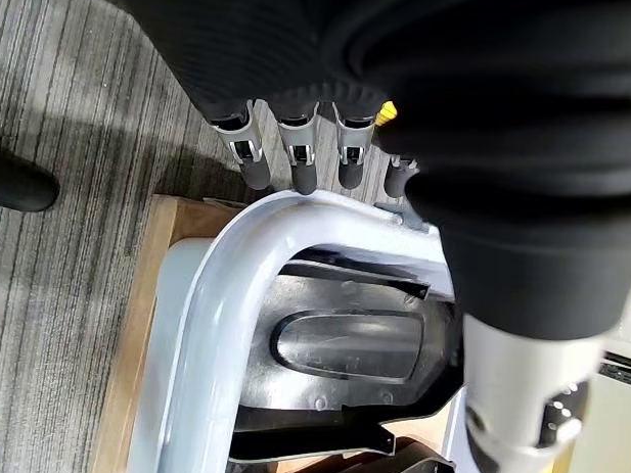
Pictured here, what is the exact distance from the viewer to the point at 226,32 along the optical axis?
6.6 centimetres

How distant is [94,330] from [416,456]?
504 mm

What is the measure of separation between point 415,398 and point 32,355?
1.789 ft

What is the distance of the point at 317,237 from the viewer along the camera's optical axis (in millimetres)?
149

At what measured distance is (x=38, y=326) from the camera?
47.5 centimetres

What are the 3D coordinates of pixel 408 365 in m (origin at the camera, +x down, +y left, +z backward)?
(0.125, -0.090, -0.302)

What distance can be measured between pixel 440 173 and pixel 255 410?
0.743 feet

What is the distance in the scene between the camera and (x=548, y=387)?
60 millimetres

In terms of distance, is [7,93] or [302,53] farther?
[7,93]

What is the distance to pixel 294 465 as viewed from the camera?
9.66 inches

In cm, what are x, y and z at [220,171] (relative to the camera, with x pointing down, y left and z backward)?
(-12.1, 17.7, -60.6)

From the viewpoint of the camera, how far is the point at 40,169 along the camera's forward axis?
468mm

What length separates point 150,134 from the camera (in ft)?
1.769

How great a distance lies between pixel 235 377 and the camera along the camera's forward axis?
0.432 feet

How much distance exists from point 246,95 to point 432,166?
5.2 cm

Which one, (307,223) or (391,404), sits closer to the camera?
(307,223)

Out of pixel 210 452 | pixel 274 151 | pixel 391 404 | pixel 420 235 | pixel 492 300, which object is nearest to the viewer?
pixel 492 300

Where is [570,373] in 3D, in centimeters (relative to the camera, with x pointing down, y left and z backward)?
(2.6, -4.8, -5.8)

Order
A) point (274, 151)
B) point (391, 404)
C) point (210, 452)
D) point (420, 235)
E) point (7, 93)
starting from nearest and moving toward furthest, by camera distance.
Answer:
point (210, 452)
point (420, 235)
point (391, 404)
point (7, 93)
point (274, 151)

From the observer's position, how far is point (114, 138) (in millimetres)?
513

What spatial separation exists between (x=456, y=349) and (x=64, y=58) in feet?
2.129
